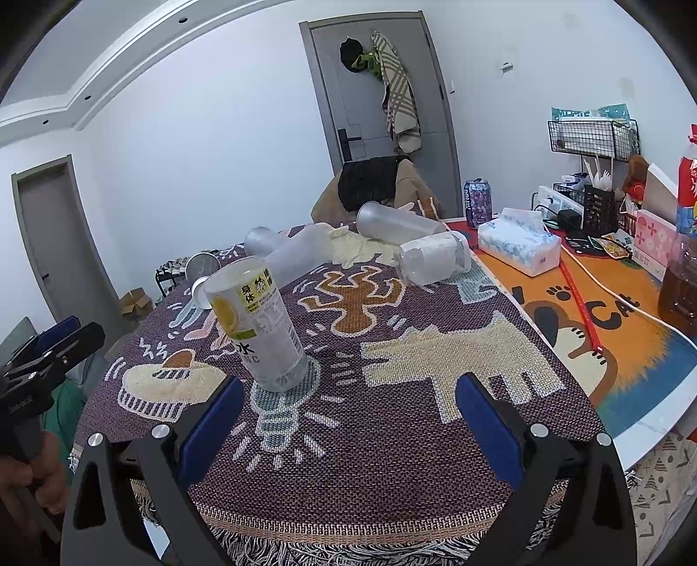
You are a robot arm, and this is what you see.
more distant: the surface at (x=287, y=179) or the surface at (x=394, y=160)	surface at (x=287, y=179)
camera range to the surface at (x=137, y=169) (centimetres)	160
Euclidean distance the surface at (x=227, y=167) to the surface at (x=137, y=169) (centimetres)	98
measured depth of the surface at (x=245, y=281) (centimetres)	20
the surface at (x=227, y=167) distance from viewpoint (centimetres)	168
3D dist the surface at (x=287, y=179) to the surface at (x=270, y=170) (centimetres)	14
